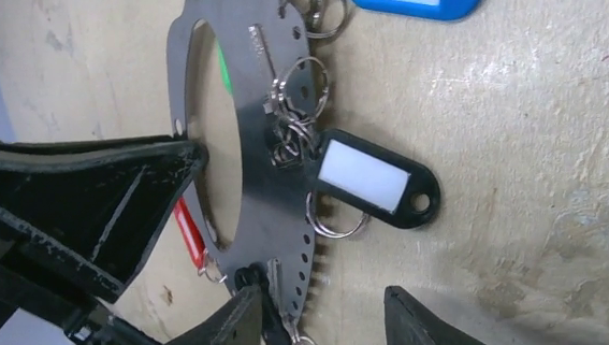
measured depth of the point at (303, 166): 17.4 cm
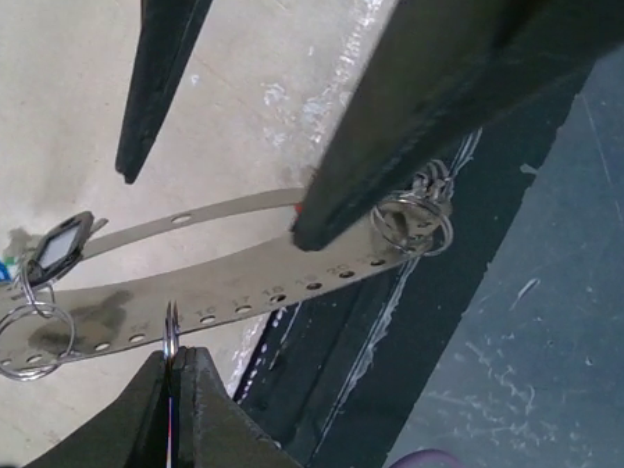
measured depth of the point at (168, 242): 33.8 cm
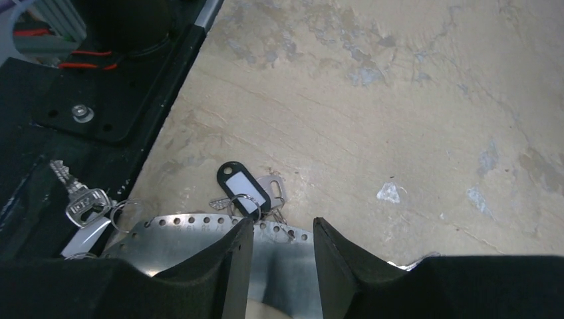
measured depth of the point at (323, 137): 23.0 cm
